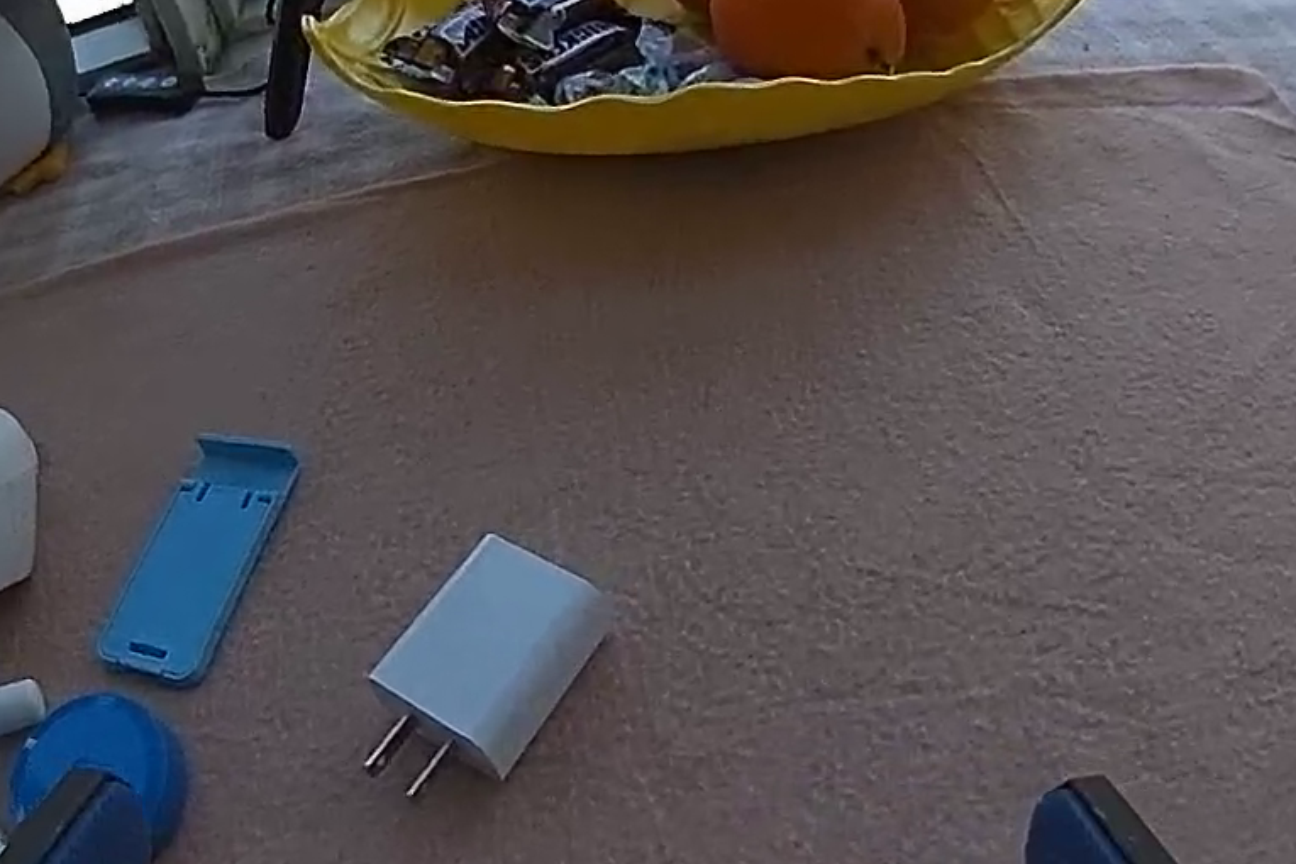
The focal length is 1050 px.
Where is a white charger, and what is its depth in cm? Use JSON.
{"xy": [492, 670], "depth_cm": 22.8}
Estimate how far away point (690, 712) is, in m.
0.239
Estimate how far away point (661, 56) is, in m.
0.363
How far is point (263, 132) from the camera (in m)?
0.434
